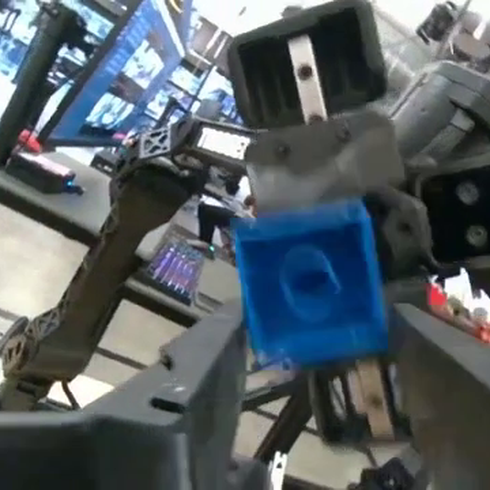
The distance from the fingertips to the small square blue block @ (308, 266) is 1.7 cm.
